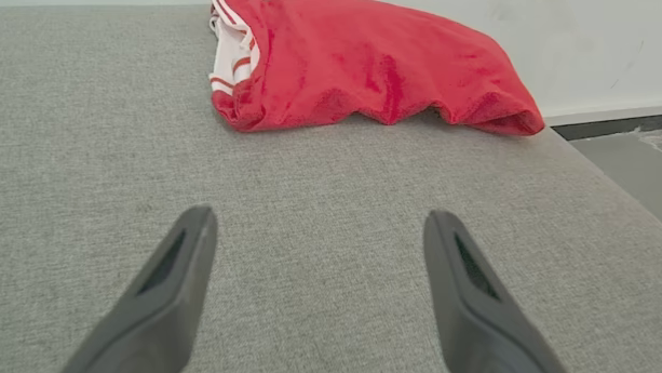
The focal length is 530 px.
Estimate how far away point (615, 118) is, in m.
1.066
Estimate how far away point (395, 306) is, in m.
0.221
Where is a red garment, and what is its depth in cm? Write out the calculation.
Position in the image: (324, 55)
Edge pixels: (216, 57), (509, 61)
Apparent size = sqrt((509 - 216)^2 + (61 - 57)^2) = 293 px
Real size ≈ 19.7 cm
Distance = focal length * real size / apparent size = 530 * 19.7 / 293 = 35.6 cm
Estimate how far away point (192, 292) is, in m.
0.087
